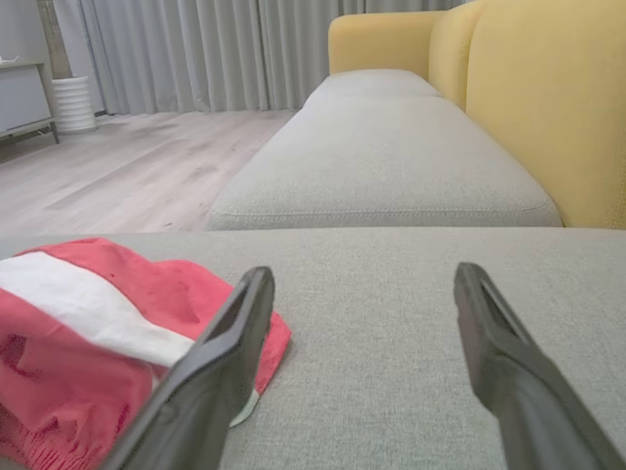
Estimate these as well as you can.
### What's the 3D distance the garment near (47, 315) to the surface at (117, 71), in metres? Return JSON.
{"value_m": 4.286}

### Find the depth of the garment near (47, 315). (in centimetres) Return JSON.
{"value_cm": 22.0}

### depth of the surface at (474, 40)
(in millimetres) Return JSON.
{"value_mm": 1440}

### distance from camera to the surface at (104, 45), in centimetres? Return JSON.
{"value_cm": 389.0}

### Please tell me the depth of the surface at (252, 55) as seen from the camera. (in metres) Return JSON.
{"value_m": 3.757}

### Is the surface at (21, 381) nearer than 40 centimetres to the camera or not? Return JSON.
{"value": true}

